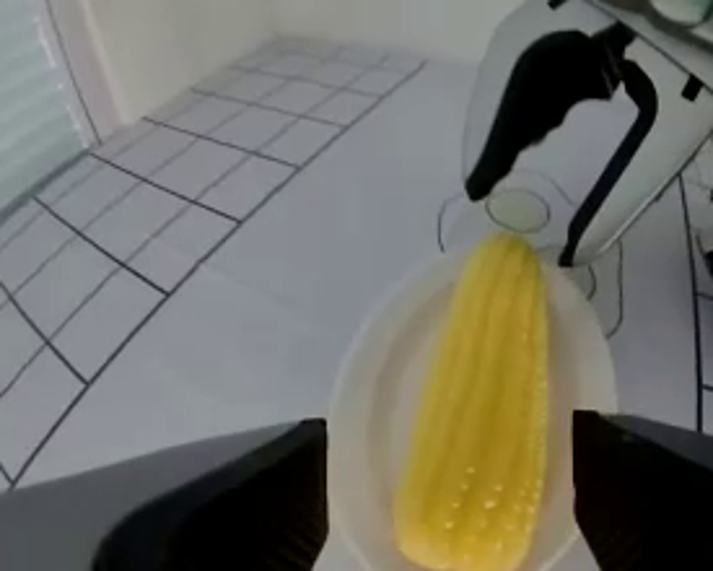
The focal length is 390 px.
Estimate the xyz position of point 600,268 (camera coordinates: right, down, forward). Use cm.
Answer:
(15.0, -0.8, 21.1)

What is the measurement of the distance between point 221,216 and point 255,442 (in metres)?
0.224

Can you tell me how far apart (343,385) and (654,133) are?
0.171m

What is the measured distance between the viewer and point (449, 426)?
0.140 m

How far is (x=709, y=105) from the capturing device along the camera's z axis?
97 millimetres

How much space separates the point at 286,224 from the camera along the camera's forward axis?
26.3 cm

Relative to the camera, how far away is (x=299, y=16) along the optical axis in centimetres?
47.4

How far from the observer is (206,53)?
41.8 centimetres

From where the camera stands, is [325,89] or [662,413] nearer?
[662,413]

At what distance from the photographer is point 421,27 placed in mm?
412

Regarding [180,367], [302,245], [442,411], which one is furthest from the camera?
[302,245]

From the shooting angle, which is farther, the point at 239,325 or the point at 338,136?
the point at 338,136

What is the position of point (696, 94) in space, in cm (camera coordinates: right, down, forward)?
(12.7, -7.1, 10.1)

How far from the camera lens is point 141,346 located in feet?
0.701

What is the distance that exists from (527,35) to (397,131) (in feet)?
0.625

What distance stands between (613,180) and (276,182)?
23.3 cm

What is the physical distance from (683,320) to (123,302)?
0.336 meters

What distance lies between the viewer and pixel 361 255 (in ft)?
0.789

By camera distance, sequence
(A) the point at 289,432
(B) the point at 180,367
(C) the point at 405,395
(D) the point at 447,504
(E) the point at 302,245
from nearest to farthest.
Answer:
(A) the point at 289,432
(D) the point at 447,504
(C) the point at 405,395
(B) the point at 180,367
(E) the point at 302,245

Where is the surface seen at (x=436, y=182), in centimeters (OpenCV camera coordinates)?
(5.8, -7.6, 27.7)

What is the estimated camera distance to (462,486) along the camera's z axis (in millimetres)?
125

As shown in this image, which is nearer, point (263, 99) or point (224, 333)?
point (224, 333)

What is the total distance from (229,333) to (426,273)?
112mm
